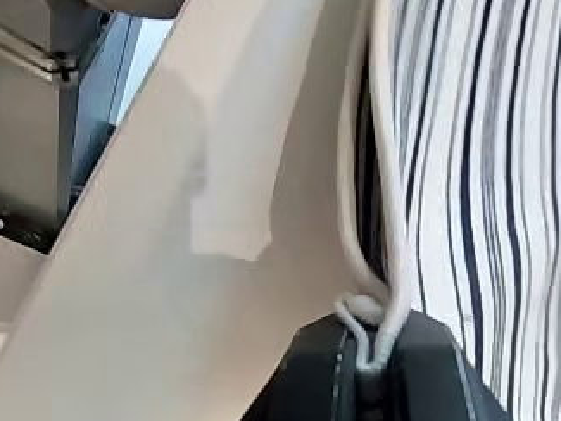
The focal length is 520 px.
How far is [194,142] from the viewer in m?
0.129

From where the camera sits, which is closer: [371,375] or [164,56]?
[371,375]

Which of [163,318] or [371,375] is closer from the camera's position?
[371,375]

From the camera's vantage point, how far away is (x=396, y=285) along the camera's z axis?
0.307 ft

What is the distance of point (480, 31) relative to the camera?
5.96 inches

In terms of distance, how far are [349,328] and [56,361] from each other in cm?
6.5

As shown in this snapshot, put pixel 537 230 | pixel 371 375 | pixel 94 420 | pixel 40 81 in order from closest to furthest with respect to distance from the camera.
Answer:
pixel 371 375
pixel 94 420
pixel 537 230
pixel 40 81

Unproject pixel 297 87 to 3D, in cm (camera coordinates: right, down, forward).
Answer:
(0.5, -3.0, 13.8)

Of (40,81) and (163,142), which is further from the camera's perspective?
(40,81)

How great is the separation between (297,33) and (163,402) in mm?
95

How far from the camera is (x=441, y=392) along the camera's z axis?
6.3 centimetres

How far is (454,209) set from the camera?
0.134 metres

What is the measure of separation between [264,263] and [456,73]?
0.074m

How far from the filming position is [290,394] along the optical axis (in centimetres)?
6.8

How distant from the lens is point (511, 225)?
14.2 centimetres

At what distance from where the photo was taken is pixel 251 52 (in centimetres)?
13.8

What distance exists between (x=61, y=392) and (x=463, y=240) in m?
0.099

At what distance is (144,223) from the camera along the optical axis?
0.124 metres

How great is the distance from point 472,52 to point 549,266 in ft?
0.216

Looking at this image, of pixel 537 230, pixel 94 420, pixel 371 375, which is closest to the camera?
pixel 371 375

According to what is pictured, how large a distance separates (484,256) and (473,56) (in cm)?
5.7

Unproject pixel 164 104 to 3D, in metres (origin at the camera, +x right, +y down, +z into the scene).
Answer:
(-0.025, -0.023, 0.129)

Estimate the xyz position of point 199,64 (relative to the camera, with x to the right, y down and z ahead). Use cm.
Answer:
(-1.7, -3.3, 13.2)
